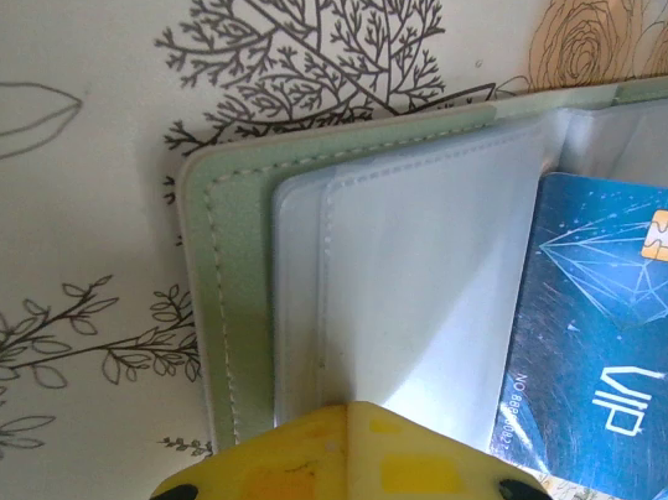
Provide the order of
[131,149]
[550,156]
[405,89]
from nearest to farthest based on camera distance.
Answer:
[131,149], [405,89], [550,156]

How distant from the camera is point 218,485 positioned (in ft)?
0.211

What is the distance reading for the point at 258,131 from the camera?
0.069m

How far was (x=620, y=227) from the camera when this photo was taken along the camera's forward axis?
102 millimetres

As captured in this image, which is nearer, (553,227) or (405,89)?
(405,89)

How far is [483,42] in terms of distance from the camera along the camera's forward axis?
0.283 feet

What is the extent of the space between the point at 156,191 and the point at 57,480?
4.8cm

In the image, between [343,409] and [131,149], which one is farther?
[343,409]

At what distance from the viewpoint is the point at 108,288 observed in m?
0.066

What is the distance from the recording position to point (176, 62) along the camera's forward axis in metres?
0.060

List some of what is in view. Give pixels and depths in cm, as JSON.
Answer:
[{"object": "blue credit card", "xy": [607, 350], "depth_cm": 10.9}, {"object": "pale green card holder", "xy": [217, 313], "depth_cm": 7.3}]

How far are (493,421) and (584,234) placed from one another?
5.6 centimetres

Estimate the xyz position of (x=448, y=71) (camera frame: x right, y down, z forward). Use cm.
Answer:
(2.0, -3.1, 8.4)

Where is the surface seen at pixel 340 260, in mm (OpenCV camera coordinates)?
(1, 2, 78)

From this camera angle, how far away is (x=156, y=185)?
0.064 meters

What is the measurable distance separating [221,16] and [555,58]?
0.072 meters

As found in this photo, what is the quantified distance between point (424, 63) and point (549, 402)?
88 millimetres

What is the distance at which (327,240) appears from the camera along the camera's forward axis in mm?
76
